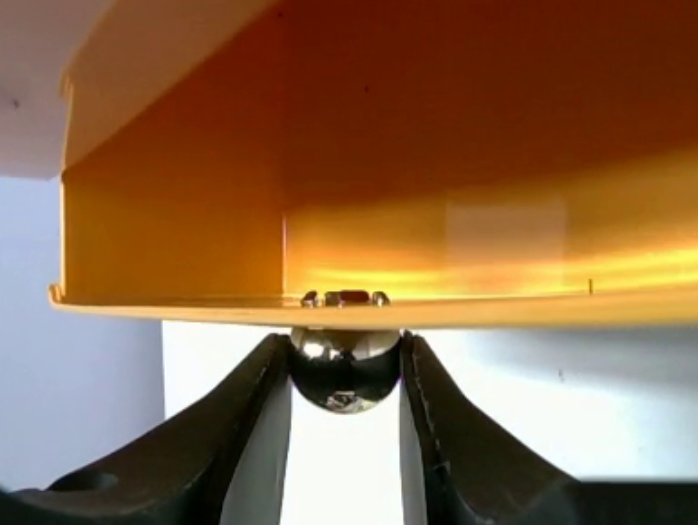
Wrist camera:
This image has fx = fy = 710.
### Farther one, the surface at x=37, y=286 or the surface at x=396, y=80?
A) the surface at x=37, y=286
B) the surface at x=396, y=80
A

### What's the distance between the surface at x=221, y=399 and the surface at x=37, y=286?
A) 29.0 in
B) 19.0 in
A

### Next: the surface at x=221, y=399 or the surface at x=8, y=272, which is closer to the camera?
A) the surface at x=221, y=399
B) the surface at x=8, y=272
A

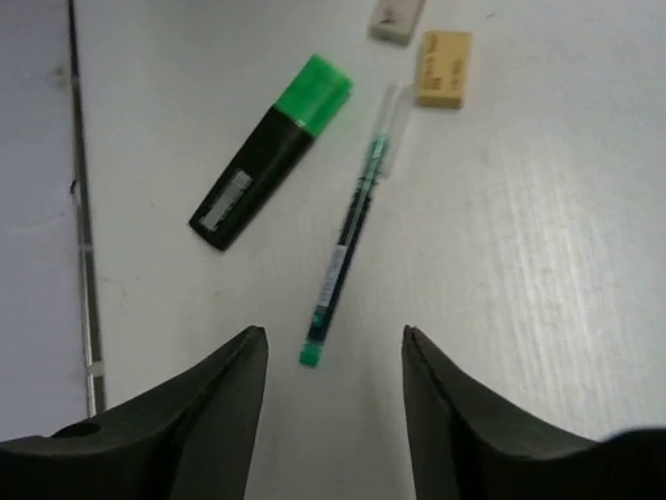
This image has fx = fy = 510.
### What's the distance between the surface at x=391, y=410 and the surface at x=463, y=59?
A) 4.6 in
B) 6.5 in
B

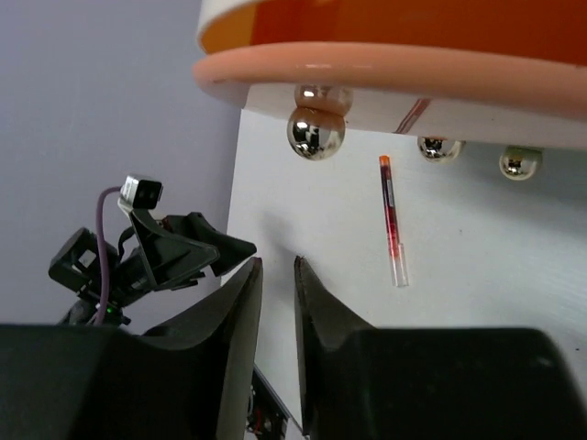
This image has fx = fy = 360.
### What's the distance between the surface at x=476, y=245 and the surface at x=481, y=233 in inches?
0.4 in.

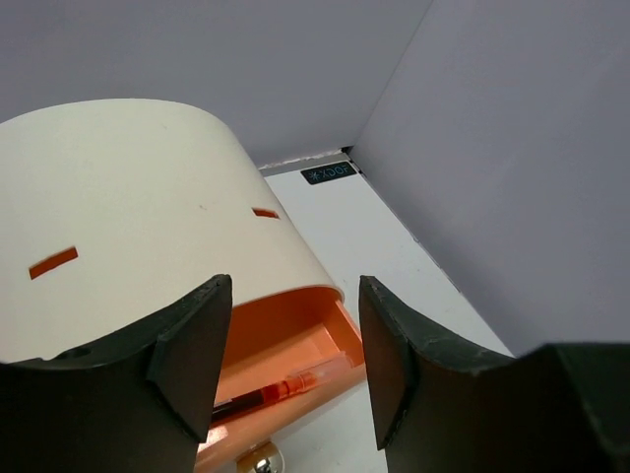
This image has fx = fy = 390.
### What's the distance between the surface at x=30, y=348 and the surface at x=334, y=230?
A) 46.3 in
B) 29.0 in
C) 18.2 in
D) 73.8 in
C

